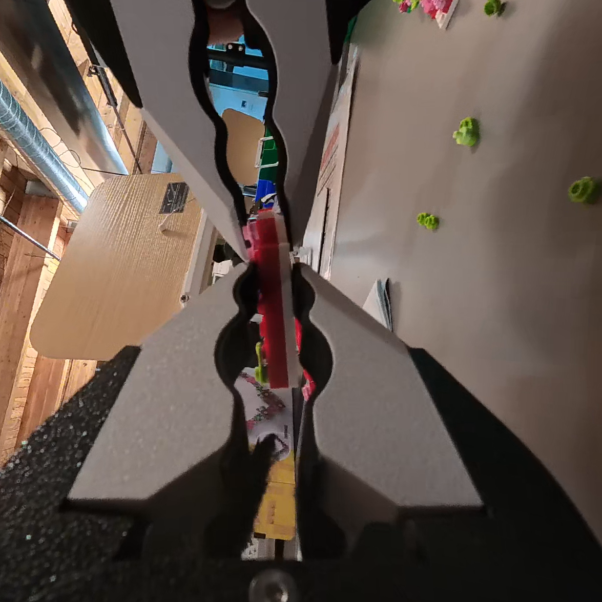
* **lens-to-red lego assembly at pixel x=275, y=323 distance (centimetres):** 13.4
* **the point at x=554, y=338 distance from viewpoint (centimetres):** 13.6
* **farther object (the point at x=371, y=141 | the tabletop at pixel x=576, y=296):** point at x=371, y=141
* **camera range to the point at x=432, y=53 (centimetres):** 28.2
* **the point at x=108, y=17/the point at x=83, y=203 farther from lens:** point at x=83, y=203
* **the point at x=502, y=341 distance from lens (centimetres):** 16.0
* **camera-to-point at x=473, y=308 distance (centimetres):** 18.3
